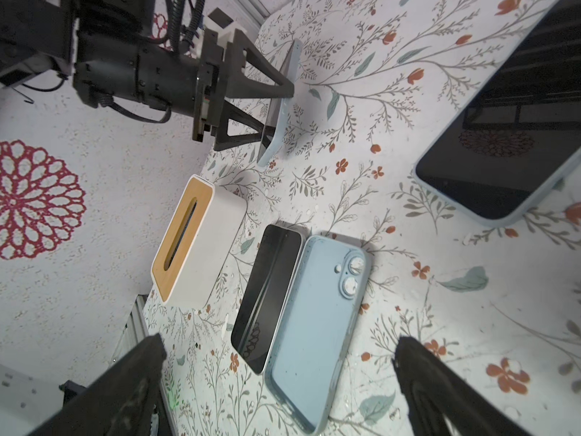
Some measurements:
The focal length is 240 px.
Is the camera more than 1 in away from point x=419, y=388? yes
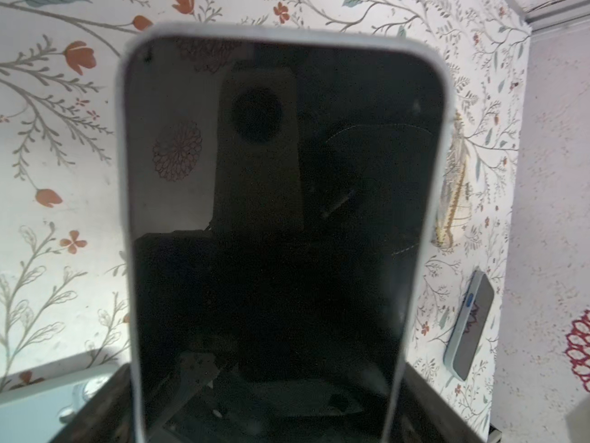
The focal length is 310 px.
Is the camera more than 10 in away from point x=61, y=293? no
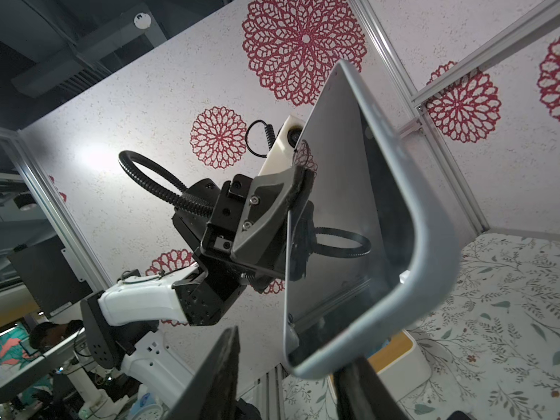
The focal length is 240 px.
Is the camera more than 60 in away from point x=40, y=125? no
